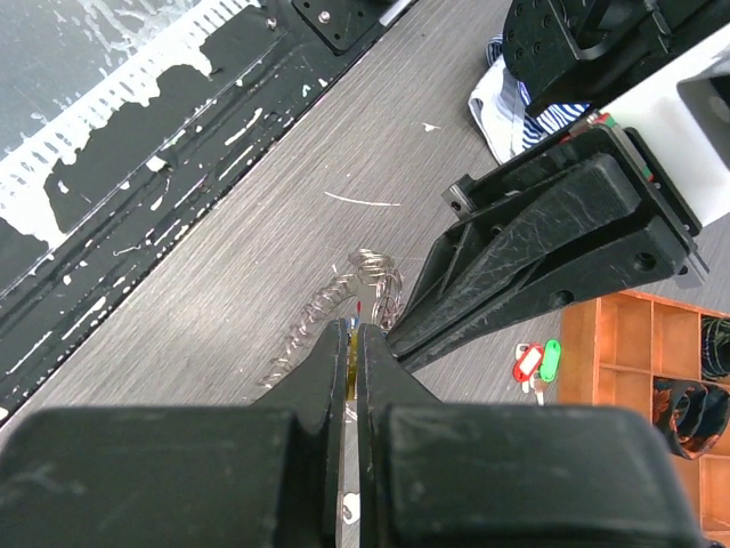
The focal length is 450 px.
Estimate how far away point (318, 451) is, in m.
0.07
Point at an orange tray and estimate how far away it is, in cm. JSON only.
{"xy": [627, 337], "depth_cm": 53.0}
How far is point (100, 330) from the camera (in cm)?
34.4
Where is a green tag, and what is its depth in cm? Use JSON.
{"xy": [551, 360], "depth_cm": 50.3}
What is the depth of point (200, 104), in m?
0.39
